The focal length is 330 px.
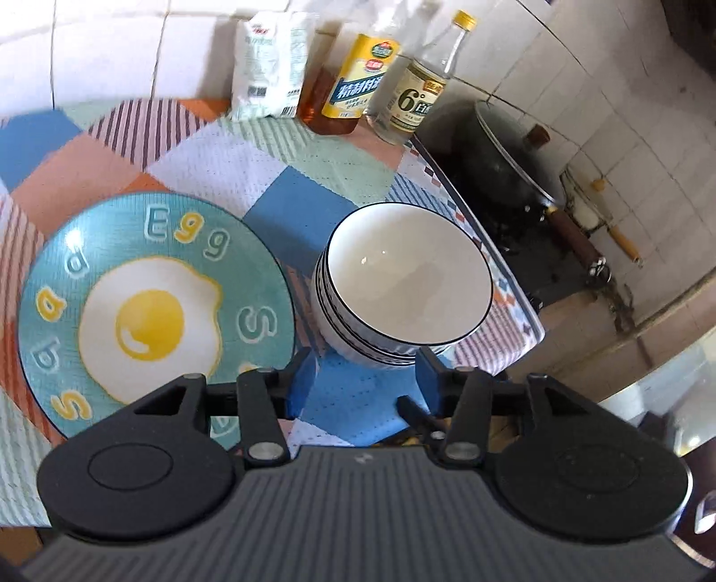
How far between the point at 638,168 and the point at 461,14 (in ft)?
2.838

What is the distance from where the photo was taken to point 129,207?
20.2cm

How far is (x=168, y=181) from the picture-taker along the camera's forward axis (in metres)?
0.279

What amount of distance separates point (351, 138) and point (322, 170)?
108 mm

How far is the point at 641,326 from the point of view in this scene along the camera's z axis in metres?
0.744

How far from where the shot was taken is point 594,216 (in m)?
0.718

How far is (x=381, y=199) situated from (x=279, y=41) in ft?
0.780

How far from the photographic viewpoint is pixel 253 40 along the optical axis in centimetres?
29.3

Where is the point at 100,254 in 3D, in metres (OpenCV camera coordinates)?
(-0.189, -0.016, 0.188)

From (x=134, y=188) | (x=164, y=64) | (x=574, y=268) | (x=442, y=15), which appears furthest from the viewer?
(x=574, y=268)

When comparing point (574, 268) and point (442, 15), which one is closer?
point (442, 15)

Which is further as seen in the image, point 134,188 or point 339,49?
point 339,49

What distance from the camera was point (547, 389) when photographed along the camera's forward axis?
0.081m

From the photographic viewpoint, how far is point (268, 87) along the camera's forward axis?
34.2cm

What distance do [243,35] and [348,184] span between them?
0.742 feet

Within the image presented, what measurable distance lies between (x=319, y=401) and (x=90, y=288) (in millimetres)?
190

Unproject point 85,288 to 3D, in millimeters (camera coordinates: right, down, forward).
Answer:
(-193, 8, 174)

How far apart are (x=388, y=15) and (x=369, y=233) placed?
0.300 metres

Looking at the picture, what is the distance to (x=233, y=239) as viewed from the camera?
235 millimetres

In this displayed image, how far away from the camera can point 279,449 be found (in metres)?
0.060

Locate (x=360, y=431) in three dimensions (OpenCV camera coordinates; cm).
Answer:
(-0.1, 11.9, 23.9)

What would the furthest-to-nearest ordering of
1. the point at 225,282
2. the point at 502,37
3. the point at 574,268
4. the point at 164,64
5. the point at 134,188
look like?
the point at 574,268, the point at 502,37, the point at 164,64, the point at 134,188, the point at 225,282

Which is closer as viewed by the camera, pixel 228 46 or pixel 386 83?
pixel 228 46
